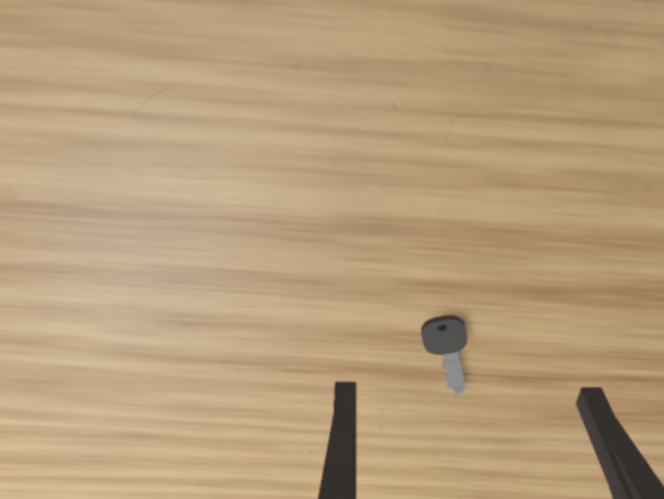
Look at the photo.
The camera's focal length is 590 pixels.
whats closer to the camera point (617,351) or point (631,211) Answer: point (631,211)
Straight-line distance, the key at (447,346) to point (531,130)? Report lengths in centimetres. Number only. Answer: 10.4
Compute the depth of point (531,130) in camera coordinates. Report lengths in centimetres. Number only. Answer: 21.1
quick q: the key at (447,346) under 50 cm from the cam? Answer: yes
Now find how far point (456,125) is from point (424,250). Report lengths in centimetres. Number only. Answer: 5.5
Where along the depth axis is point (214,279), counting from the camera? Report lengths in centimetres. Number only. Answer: 25.3
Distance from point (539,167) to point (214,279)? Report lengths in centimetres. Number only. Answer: 13.9
